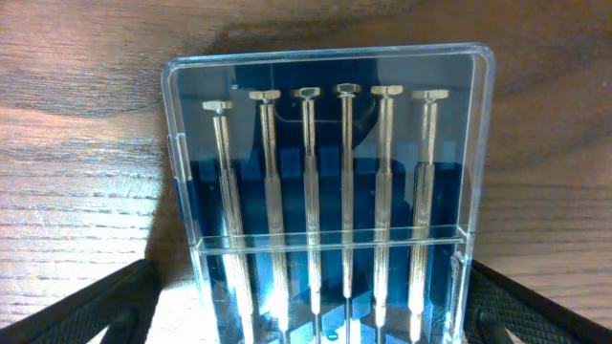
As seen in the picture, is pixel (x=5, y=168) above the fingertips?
Yes.

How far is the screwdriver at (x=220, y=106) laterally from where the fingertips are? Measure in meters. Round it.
Seen from the wrist camera, the screwdriver at (x=220, y=106) is offset from the fingertips by 0.02 m left.

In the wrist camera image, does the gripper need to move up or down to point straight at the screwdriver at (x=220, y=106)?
From the wrist cam's viewpoint, getting the tool on the screwdriver at (x=220, y=106) means going up.

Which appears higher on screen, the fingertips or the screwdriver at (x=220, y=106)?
The screwdriver at (x=220, y=106) is higher in the photo.

